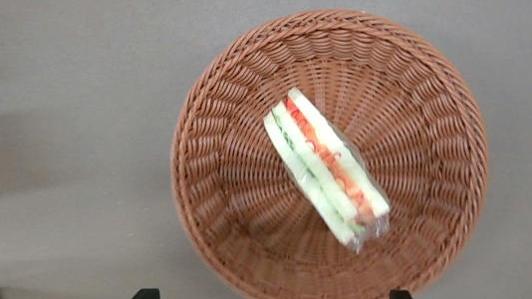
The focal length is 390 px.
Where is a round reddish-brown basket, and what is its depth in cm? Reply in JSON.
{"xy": [378, 81], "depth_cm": 38.0}
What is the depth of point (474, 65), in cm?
38.9
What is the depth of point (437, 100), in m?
0.357
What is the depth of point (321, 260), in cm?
42.3
